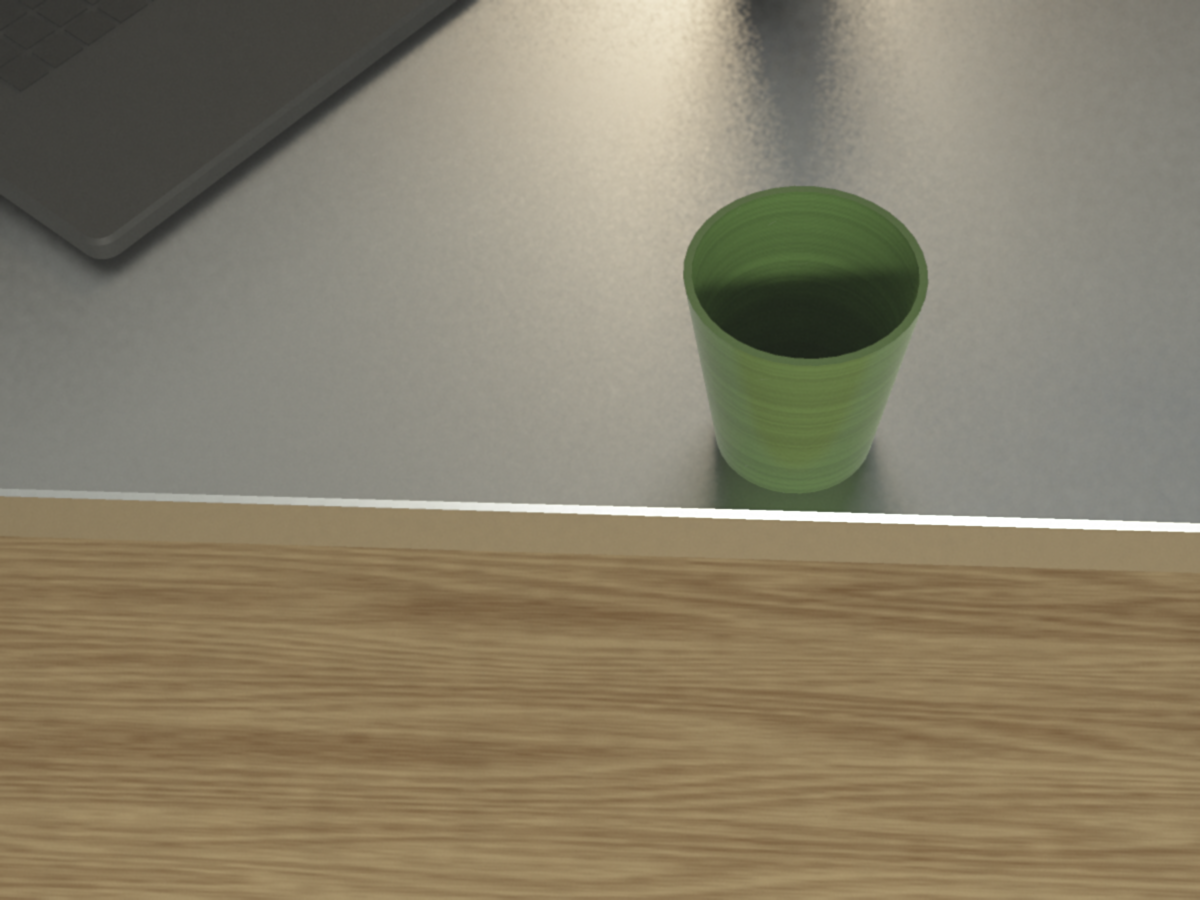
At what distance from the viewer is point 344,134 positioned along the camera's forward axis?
0.906 meters

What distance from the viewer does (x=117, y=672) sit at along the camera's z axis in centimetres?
177.3

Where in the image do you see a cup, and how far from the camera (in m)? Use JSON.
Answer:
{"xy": [801, 306], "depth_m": 0.792}

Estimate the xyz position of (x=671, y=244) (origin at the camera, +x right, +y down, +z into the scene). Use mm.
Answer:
(29, -84, 862)

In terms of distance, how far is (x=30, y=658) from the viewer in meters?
1.783

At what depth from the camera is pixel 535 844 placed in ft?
5.460

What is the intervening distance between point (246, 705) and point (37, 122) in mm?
922

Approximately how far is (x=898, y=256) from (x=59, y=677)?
3.916ft

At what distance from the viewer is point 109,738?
173.3 cm

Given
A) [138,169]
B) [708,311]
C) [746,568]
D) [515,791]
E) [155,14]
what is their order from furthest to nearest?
[746,568], [515,791], [155,14], [138,169], [708,311]

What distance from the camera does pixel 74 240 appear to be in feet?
2.832

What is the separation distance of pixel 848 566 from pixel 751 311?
3.461 feet

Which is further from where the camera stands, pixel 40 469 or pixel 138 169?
pixel 138 169

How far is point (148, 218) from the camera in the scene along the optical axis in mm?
866

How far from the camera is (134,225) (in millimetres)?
862

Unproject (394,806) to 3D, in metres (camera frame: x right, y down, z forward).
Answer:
(-0.164, 0.284, 1.688)

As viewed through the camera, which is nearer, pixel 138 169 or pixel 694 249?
pixel 694 249

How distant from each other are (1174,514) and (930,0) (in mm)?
294
